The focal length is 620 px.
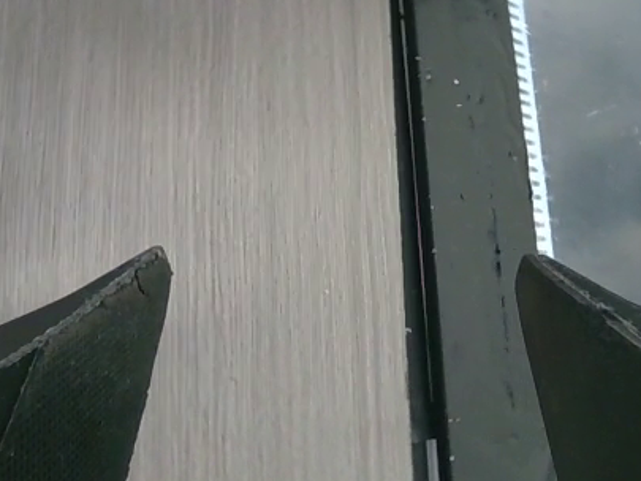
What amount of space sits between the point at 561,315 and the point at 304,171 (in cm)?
25.5

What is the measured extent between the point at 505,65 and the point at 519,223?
0.423 ft

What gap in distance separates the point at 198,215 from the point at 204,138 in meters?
0.042

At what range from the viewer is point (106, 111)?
302 mm

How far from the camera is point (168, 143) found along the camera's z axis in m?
0.318

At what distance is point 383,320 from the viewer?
37.8 cm

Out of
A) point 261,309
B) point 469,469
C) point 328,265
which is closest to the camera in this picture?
point 261,309

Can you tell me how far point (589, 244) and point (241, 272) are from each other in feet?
1.042

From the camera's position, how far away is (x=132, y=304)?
129mm

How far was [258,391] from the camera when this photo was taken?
1.072 ft

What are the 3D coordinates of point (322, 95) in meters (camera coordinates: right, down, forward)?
(0.001, -0.089, 0.376)

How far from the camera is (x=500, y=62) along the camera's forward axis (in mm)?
475

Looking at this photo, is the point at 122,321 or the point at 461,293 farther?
the point at 461,293

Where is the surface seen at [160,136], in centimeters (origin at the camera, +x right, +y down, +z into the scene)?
(-8.0, -5.2, 31.5)

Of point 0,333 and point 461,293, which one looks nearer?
point 0,333

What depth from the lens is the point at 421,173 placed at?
41.2cm

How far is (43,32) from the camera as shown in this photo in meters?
0.290

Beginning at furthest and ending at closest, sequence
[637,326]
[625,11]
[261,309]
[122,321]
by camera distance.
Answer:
[625,11], [261,309], [122,321], [637,326]

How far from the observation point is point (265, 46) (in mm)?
358

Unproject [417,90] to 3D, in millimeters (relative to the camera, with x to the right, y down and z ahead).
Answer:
(67, -104, 421)

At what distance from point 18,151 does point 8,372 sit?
0.729 ft

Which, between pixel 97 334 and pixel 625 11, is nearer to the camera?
pixel 97 334

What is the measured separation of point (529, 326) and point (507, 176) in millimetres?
339
